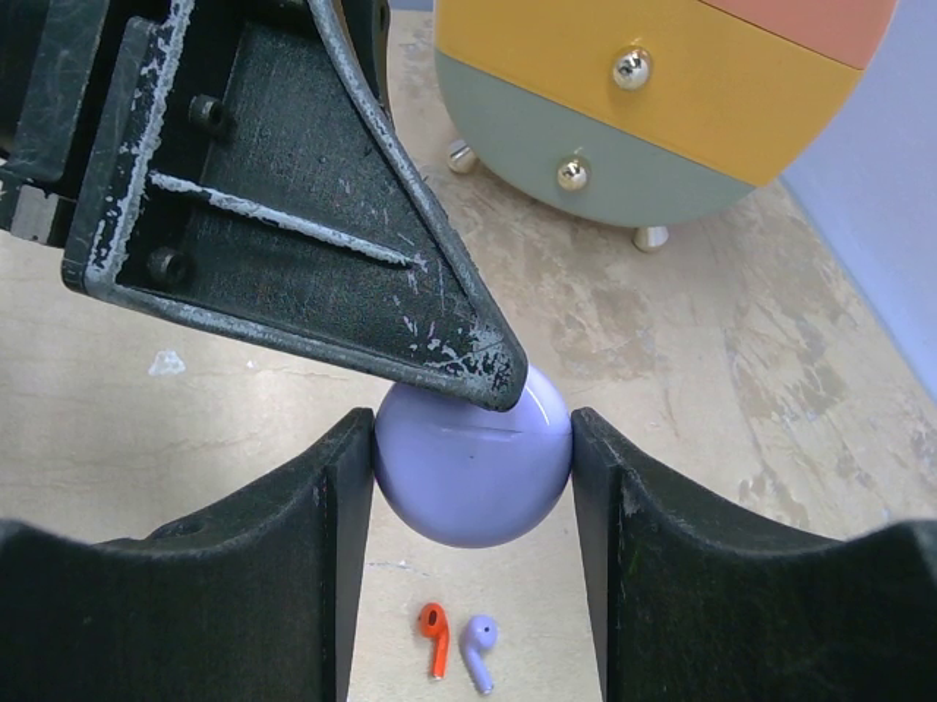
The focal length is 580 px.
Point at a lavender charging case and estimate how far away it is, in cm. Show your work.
Pixel: (473, 476)
Edge pixels: (377, 474), (570, 449)
Size in pixels = sqrt((570 - 377)^2 + (474 - 449)^2) = 195 px
Actual size ≈ 4.6 cm
Distance = focal length * actual size / size in pixels = 580 * 4.6 / 195 = 13.7 cm
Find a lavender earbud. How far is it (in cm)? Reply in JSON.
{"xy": [479, 635], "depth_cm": 26.8}
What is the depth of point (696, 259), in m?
0.451
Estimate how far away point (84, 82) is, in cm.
10.1
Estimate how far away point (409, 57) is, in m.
0.488
